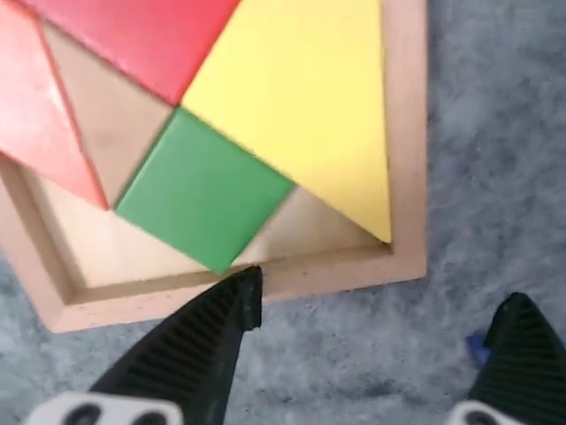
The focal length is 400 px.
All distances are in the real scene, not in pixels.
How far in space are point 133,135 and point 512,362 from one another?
0.106 metres

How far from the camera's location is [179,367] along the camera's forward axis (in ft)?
0.279

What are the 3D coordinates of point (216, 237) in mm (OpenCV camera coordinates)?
(-23, 7, 119)

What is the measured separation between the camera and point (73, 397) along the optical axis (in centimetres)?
7.3

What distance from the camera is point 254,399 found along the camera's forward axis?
15.1cm

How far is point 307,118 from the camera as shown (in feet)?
0.344

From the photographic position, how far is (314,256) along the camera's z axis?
12.6 centimetres

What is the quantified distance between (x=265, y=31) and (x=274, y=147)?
0.028m

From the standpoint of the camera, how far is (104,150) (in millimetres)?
107

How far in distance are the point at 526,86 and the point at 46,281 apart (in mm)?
150

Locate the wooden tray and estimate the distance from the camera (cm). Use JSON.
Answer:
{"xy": [404, 133], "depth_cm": 10.7}

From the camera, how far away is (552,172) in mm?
116

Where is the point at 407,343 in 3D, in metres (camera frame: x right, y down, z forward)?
(0.040, 0.046, 0.141)

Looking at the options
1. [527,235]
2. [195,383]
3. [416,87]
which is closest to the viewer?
[195,383]

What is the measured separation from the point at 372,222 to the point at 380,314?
37mm

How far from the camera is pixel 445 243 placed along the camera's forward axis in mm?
125

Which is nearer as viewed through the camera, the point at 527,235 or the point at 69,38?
the point at 69,38

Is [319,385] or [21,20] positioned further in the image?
[319,385]
